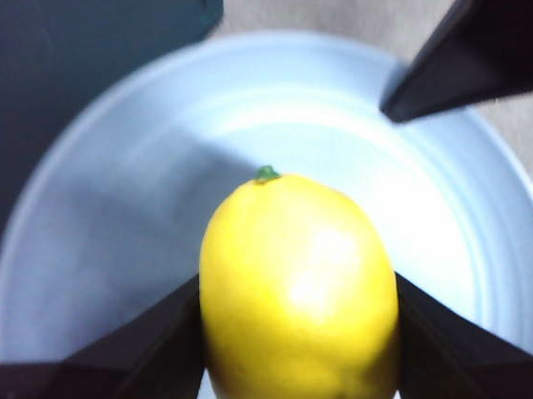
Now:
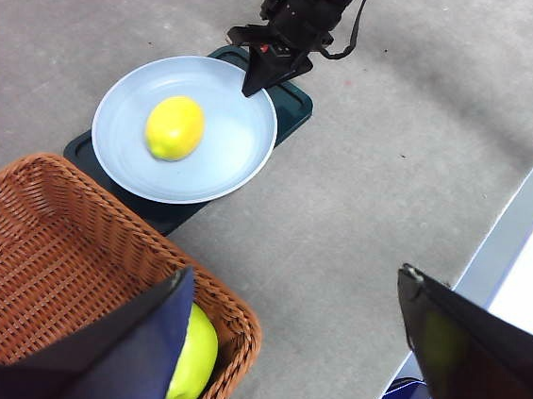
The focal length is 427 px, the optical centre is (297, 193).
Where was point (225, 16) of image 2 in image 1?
out of view
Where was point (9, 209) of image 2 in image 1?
out of view
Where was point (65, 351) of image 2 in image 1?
on the gripper
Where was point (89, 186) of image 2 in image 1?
out of view
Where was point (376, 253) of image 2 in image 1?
hidden
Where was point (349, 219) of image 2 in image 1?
hidden
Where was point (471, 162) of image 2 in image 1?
hidden
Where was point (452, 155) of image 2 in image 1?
hidden
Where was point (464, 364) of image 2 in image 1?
on the gripper
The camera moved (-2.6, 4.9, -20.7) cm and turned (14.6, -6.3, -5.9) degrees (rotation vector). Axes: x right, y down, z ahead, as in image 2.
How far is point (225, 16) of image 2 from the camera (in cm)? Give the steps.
In image 1: out of view, so can't triangulate
Depth ≈ 63.3 cm
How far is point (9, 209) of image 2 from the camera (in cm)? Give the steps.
In image 1: out of view, so can't triangulate
Depth ≈ 40.8 cm
